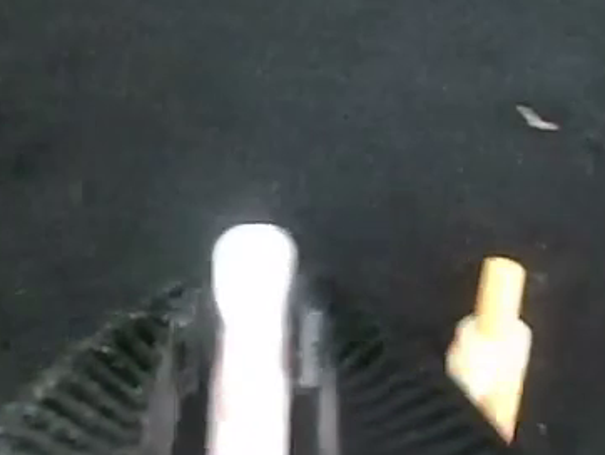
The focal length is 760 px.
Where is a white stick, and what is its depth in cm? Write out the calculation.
Pixel: (254, 256)
Edges: (210, 416), (287, 417)
Span in pixels = sqrt((287 - 210)**2 + (417 - 416)**2) = 77 px
True span ~ 1.3 cm
Depth = focal length * true span / span in pixels = 760 * 1.3 / 77 = 12.8 cm
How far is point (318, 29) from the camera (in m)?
0.120
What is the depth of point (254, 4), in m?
0.119
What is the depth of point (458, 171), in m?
0.127
